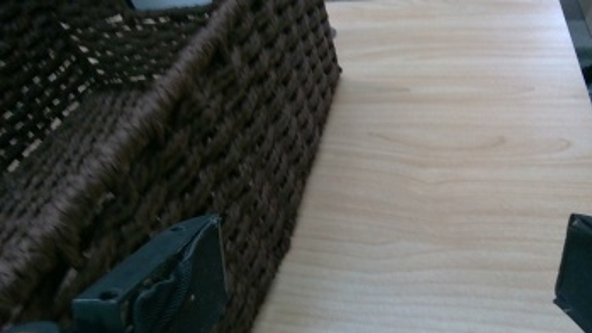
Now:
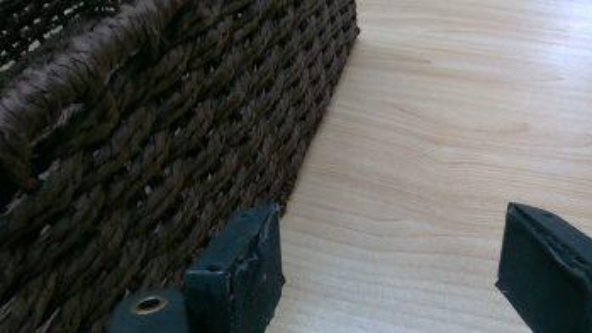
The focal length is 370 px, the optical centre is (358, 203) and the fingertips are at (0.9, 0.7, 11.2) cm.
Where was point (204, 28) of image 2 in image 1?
[199, 109]
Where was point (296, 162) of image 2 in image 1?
[294, 201]
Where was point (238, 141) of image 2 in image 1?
[239, 194]
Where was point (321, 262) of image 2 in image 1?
[325, 289]
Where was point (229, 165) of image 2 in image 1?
[233, 216]
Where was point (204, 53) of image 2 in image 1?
[201, 129]
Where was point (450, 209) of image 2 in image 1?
[439, 226]
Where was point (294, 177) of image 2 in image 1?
[294, 215]
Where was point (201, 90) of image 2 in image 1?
[202, 159]
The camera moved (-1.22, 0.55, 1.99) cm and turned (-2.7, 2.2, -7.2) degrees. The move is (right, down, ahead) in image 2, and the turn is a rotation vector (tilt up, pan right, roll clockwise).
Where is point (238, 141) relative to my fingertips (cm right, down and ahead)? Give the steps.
Same point in image 1: (239, 194)
Lens distortion: small
Without the rotation = (239, 194) rotated by (2.7, -2.2, 7.2) degrees = (226, 160)
Shift in y = 160 - 141 = 19 px
Pixels from centre = 160 - 203 = -43 px
Depth = (focal length * move down - pixels from centre * move ahead) / shift = (370 * 0.55 - (-43) * 1.99) / 19 = (203.5 - (-85.57)) / 19 = 289.07 / 19 = 15.2 cm
Right of the camera = (x - centre x) * depth / focal length = (238 - 358) * 15.2 / 370 = -4.9 cm
Down from the camera = (y - centre y) * depth / focal length = (141 - 203) * 15.2 / 370 = -2.5 cm
From the fingertips = (right, down, depth) - fingertips = (-4.9, -2.5, 15.2) - (0.9, 0.7, 11.2) = (-5.8, -3.2, 4.0) cm
Would the fingertips close on that exact spot? no
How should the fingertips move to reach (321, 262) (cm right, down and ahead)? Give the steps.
Same point in image 1: (325, 289)
Lens distortion: small
Without the rotation = (325, 289) rotated by (2.7, -2.2, 7.2) degrees = (302, 266)
Shift in x = 302 - 321 = -19 px
Pixels from centre = 302 - 358 = -56 px
Depth = (focal length * move right - pixels from centre * move ahead) / shift = (370 * (-1.22) - (-56) * 1.99) / (-19) = (-451.4 - (-111.44)) / (-19) = -339.96 / (-19) = 17.9 cm
Right of the camera = (x - centre x) * depth / focal length = (321 - 358) * 17.9 / 370 = -1.8 cm
Down from the camera = (y - centre y) * depth / focal length = (262 - 203) * 17.9 / 370 = 2.9 cm
From the fingertips = (right, down, depth) - fingertips = (-1.8, 2.9, 17.9) - (0.9, 0.7, 11.2) = (-2.7, 2.2, 6.7) cm
Would the fingertips close on that exact spot? no
